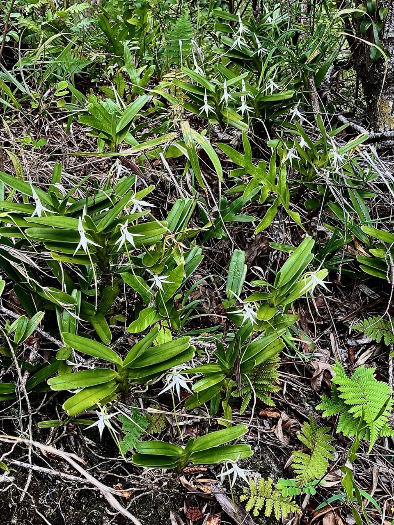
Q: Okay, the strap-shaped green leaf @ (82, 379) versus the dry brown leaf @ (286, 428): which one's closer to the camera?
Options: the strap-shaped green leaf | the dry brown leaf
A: the strap-shaped green leaf
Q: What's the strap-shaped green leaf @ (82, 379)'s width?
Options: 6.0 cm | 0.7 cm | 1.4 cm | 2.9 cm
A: 2.9 cm
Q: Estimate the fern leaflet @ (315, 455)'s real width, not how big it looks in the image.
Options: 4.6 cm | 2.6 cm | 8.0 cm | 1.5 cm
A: 8.0 cm
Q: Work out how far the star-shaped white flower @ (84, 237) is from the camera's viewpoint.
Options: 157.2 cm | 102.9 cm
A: 102.9 cm
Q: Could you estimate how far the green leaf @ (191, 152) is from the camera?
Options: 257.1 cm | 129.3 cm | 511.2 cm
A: 129.3 cm
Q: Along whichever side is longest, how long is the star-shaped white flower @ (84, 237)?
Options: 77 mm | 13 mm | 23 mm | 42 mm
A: 77 mm
